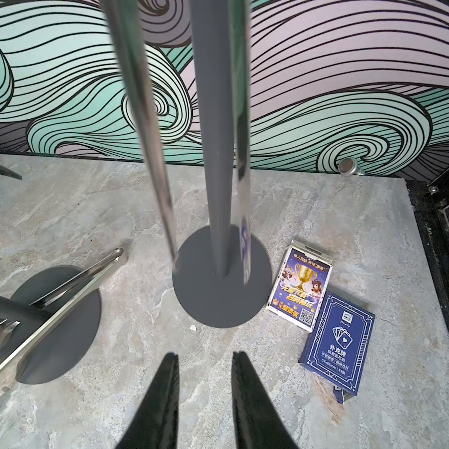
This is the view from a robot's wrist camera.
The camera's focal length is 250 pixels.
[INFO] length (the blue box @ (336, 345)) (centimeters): 9.1
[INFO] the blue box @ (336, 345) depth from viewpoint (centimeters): 30.1
